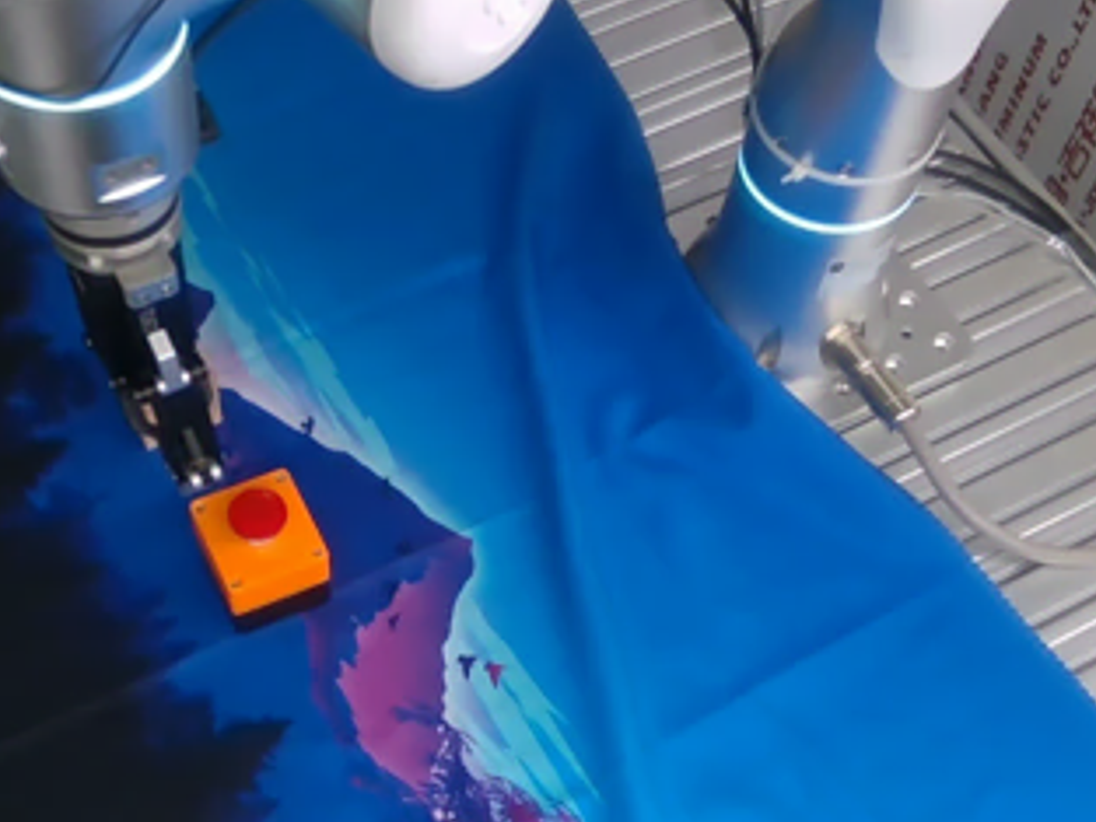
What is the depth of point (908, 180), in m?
1.055
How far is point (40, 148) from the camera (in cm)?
70.6
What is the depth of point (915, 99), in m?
0.981
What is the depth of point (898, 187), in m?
1.054
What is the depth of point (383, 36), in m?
0.631
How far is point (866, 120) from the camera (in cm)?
99.4
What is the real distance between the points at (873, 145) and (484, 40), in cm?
45.3
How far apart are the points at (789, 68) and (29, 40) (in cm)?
54.1
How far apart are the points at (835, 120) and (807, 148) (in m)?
0.032
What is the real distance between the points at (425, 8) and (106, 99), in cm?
15.4
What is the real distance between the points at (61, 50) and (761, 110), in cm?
55.6
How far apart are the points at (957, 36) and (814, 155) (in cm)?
11.9
